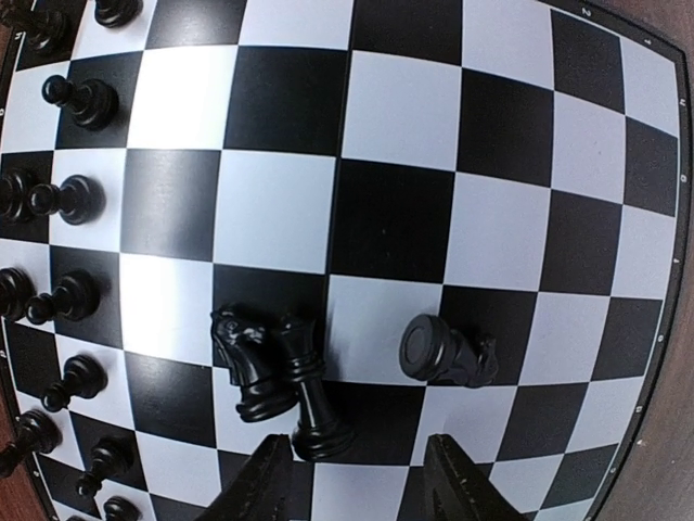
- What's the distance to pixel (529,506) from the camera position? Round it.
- 12 cm
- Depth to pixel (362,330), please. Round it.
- 10 cm
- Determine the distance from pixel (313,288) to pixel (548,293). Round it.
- 7 cm
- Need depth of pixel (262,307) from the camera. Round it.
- 10 cm
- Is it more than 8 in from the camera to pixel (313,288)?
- no
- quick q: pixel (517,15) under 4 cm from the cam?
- no
